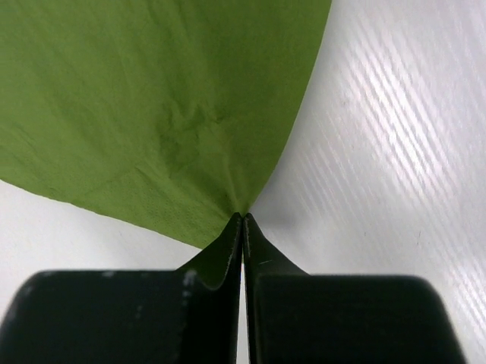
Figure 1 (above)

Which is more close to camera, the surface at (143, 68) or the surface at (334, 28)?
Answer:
surface at (334, 28)
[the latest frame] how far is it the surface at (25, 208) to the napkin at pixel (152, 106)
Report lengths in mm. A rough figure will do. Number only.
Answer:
123
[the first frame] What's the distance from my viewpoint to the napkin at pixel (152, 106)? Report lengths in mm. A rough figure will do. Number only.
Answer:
152
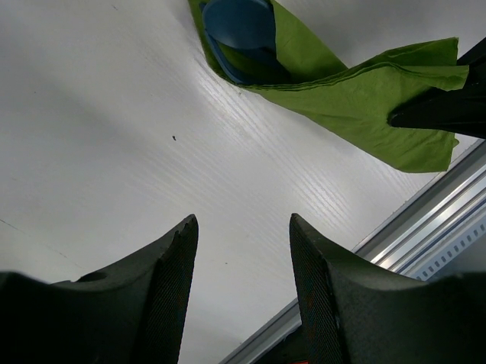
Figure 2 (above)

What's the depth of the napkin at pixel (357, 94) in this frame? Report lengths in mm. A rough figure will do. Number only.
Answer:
165
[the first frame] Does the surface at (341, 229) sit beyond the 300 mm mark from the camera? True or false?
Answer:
False.
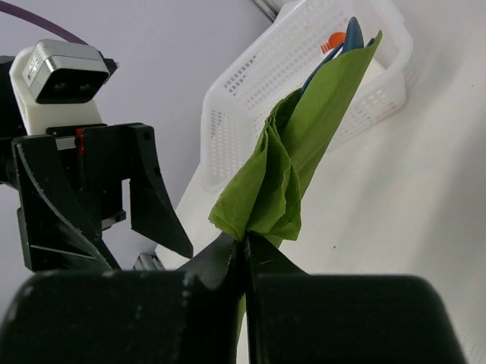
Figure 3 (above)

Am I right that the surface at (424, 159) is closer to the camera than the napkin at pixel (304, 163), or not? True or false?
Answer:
False.
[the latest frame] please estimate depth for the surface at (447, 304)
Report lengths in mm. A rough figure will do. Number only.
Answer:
290
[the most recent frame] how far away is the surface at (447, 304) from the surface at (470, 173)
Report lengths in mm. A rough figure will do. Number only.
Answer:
139
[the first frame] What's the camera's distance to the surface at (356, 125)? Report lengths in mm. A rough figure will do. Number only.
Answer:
134
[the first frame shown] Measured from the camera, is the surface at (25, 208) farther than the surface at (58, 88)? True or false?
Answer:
True.
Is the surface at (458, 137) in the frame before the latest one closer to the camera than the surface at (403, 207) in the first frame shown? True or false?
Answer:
False.
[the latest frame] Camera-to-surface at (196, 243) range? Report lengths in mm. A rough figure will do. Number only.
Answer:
634
